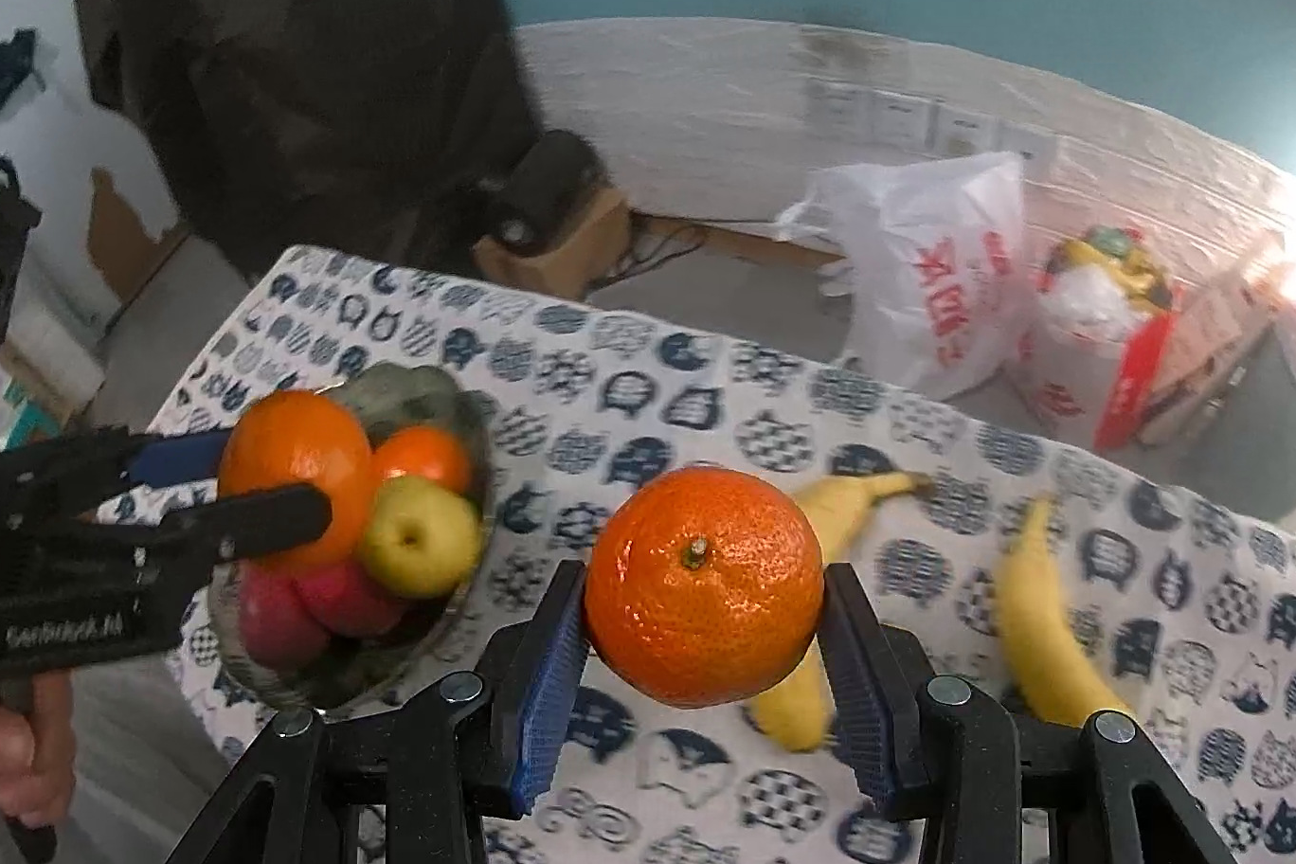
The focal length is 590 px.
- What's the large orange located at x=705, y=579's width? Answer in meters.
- 0.041 meters.
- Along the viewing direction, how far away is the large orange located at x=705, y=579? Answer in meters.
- 0.093 meters.
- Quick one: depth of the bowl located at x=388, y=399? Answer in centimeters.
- 40.3 centimeters.
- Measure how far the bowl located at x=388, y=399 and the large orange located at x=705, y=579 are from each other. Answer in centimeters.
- 39.6 centimeters.
